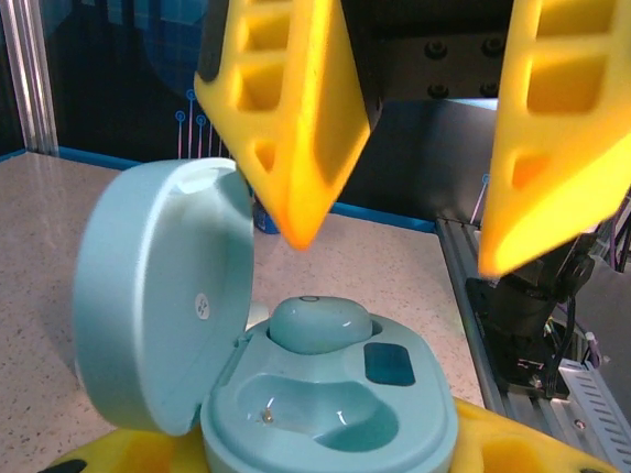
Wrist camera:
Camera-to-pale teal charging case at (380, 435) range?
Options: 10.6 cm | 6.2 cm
6.2 cm
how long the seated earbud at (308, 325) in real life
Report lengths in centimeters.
2.0 cm
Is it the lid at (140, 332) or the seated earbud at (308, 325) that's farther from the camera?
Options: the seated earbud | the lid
the seated earbud
